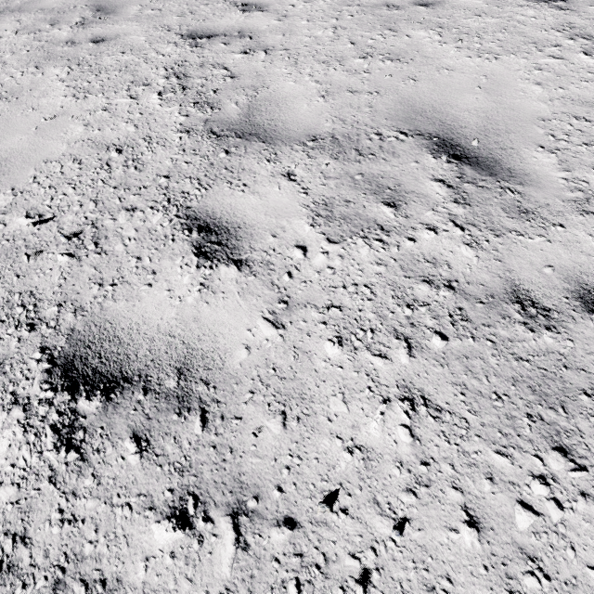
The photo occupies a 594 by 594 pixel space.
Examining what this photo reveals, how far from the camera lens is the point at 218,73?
311 centimetres

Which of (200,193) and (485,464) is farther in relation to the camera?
(200,193)

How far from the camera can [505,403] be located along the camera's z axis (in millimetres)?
1377

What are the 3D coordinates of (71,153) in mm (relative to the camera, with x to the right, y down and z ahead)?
(-1961, -1249, 2588)

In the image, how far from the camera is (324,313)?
1.67 metres

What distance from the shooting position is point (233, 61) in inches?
126

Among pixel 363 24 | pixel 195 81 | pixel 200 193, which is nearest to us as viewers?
pixel 200 193

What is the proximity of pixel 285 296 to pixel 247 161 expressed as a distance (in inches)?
51.1

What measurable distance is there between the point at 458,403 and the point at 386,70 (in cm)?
311

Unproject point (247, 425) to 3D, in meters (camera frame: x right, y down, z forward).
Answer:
(-0.23, 0.61, 1.40)

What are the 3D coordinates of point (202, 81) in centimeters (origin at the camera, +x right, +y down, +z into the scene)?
(-97, -222, 305)

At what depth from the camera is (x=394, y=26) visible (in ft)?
11.0

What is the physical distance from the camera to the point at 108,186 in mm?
2338

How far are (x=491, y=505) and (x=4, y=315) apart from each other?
273cm

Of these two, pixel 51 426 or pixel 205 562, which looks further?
pixel 51 426

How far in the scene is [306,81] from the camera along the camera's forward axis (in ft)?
9.53

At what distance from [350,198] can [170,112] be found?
2.02m

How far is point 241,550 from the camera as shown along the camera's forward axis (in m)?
1.18

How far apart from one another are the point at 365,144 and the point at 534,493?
2363 millimetres

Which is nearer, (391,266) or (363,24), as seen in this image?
(391,266)

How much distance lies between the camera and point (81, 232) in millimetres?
2104

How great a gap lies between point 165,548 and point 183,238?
1.64 metres

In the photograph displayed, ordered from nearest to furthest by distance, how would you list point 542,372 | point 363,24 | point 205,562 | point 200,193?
point 205,562, point 542,372, point 200,193, point 363,24
